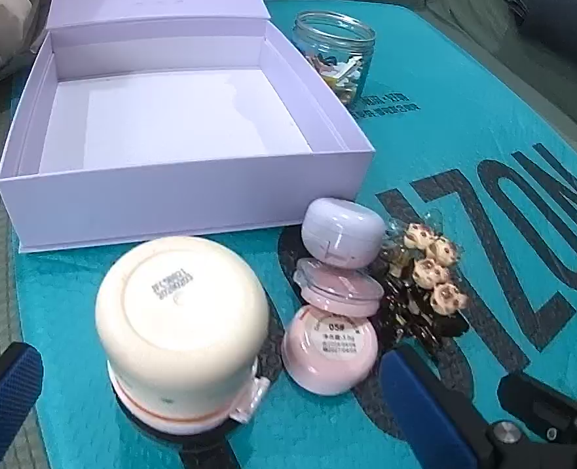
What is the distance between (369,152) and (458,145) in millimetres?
198

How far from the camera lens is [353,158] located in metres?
0.24

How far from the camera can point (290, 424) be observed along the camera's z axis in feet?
0.61

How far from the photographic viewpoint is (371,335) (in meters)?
0.21

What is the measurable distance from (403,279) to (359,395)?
75 millimetres

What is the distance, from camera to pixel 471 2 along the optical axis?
71.2cm

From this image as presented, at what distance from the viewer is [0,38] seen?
0.26 m

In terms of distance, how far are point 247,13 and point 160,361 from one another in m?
0.36

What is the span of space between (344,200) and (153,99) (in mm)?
199

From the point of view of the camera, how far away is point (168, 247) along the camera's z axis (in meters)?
0.12

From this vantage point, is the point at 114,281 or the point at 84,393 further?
the point at 84,393

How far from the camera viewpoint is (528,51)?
2.098 ft

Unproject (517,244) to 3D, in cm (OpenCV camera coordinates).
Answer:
(20.2, 1.0, 31.2)

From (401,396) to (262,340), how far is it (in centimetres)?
4.4

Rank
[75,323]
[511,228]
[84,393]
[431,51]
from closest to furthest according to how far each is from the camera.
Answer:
[84,393], [75,323], [511,228], [431,51]

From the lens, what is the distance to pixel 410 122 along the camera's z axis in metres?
0.39

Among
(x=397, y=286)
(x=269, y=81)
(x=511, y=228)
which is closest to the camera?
(x=397, y=286)

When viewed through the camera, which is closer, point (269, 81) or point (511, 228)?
point (511, 228)

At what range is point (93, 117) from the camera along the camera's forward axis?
29.9 centimetres

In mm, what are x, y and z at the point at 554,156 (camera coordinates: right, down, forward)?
(351, -95, 433)

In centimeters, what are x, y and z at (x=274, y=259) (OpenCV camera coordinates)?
(-0.8, 1.5, 25.0)

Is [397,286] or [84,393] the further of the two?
[397,286]

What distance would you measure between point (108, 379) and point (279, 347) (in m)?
0.09
